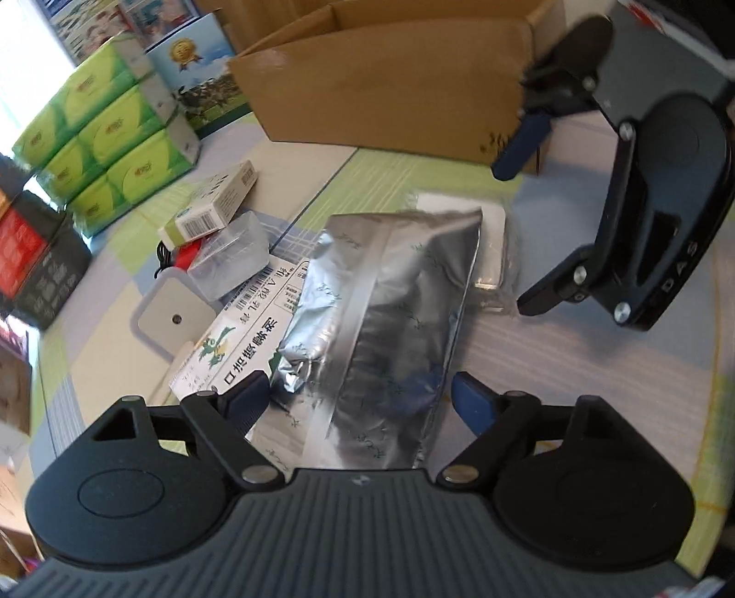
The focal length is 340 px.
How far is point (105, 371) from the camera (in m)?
0.27
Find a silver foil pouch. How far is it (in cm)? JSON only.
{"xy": [366, 347], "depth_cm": 14.5}
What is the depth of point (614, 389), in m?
0.14
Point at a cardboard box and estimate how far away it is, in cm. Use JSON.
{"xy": [404, 75], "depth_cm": 22.6}
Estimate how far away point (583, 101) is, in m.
0.12
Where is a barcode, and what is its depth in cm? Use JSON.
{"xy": [200, 225], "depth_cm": 27.4}
